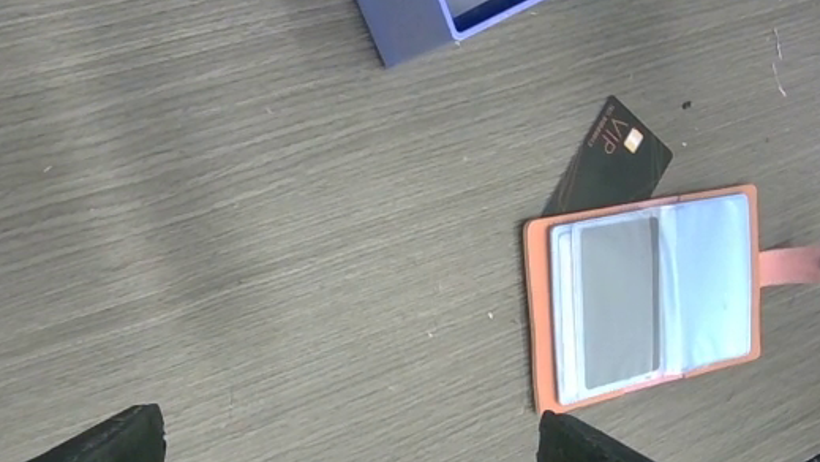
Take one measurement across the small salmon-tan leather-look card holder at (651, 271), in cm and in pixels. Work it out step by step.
Physical size ≈ 10.3 cm
Edge pixels: (673, 196), (702, 373)
Size in the image = √((702 - 673)² + (373 - 196)²) = 179 px
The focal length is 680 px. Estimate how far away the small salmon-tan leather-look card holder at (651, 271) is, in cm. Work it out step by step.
Depth = focal length · physical size / size in the image = 680 · 10.3 / 179 = 39.1 cm
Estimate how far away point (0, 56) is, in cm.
25.4
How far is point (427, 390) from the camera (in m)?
0.342
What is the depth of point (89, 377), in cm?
28.4
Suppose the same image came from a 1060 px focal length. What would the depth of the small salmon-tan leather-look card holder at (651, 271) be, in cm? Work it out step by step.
Depth = focal length · physical size / size in the image = 1060 · 10.3 / 179 = 61.0 cm
